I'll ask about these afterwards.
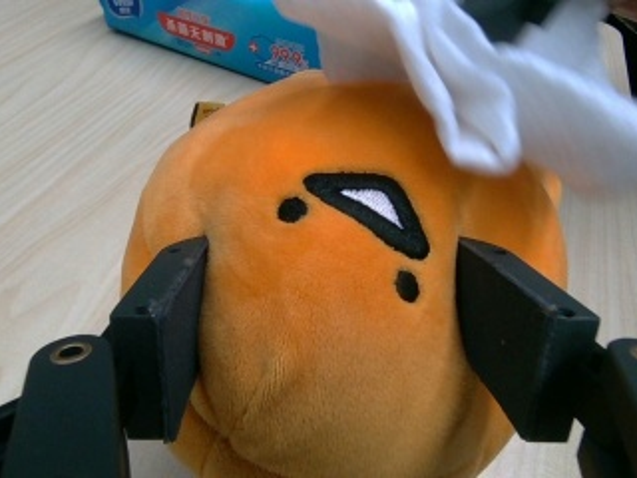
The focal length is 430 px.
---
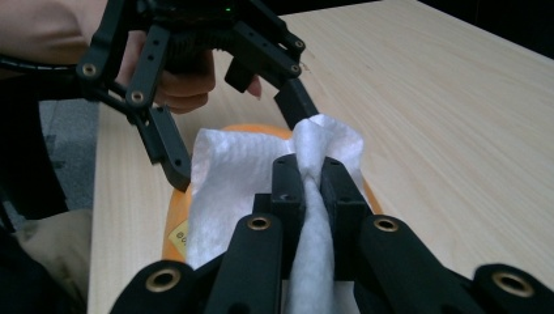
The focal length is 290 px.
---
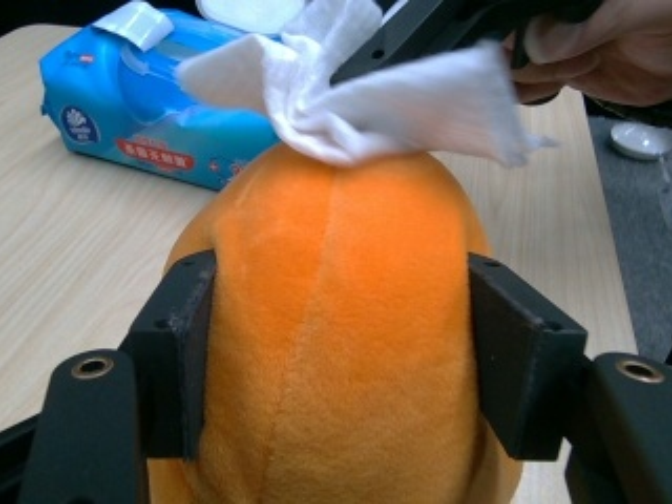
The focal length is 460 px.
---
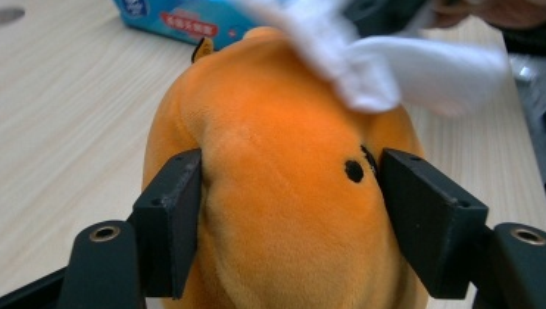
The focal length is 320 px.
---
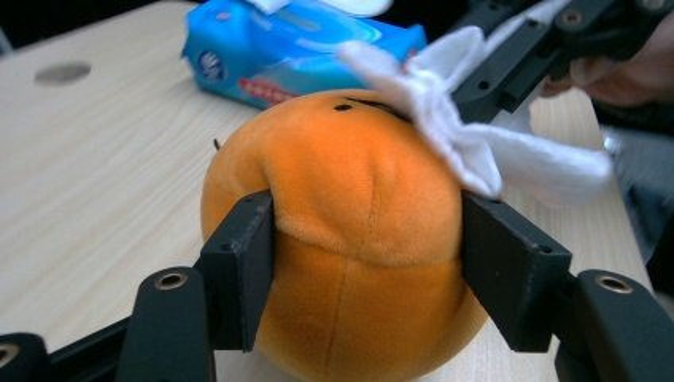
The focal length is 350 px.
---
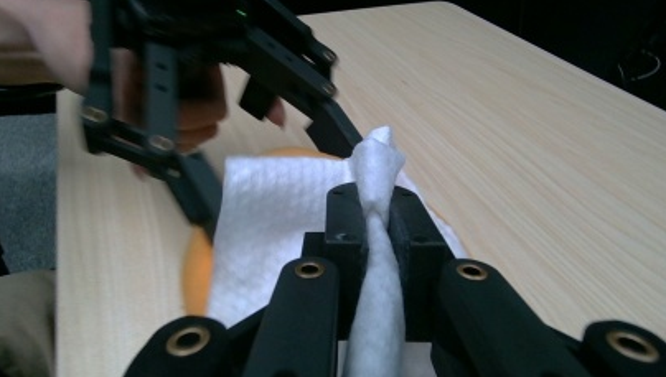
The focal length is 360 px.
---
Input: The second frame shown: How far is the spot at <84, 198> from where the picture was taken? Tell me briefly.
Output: That's 1.093 metres.
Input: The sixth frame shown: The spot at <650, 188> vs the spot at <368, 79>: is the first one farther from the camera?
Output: No
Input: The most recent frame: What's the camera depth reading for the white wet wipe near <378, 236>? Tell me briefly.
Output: Looks like 0.089 metres.
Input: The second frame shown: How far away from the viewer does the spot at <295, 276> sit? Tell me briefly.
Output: It's roughly 0.067 metres from the lens.
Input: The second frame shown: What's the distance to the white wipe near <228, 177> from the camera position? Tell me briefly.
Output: I'd say 0.105 metres.
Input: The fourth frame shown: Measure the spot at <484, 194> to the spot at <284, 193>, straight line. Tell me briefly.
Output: Estimated: 0.176 metres.
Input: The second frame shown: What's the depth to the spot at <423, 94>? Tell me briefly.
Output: It's 0.345 metres away.
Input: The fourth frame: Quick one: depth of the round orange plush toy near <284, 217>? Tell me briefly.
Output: It's 0.076 metres away.
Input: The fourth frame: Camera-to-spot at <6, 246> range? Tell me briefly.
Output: 0.168 metres.
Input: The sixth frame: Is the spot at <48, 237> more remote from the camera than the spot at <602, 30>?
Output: No
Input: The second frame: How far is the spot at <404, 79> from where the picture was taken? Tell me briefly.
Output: Somewhere near 0.371 metres.
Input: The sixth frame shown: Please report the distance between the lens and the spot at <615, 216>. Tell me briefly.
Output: Looks like 0.284 metres.
